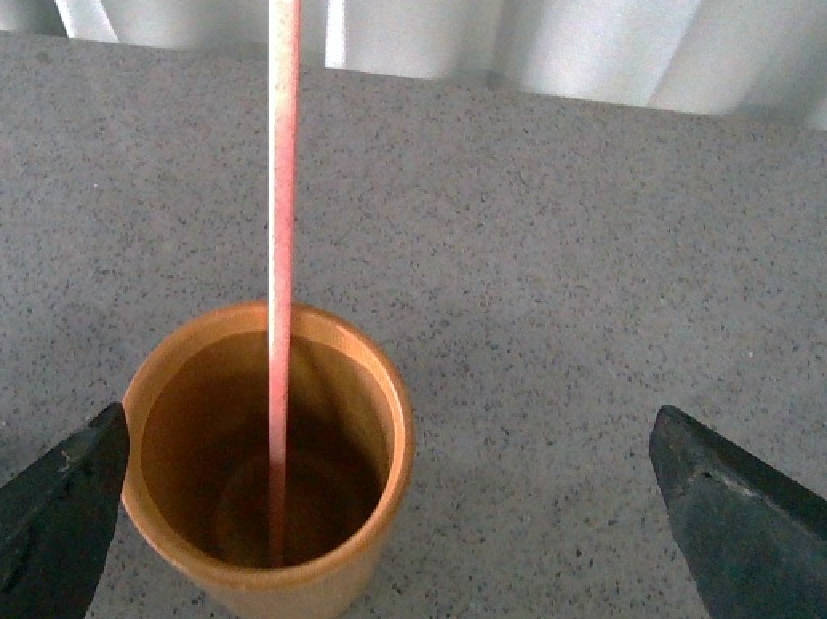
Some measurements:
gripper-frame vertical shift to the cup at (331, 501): Down by 0.15 metres.
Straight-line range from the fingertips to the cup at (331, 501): 0.19 metres.
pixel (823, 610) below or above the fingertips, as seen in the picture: Below.
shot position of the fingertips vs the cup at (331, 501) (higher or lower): Higher.
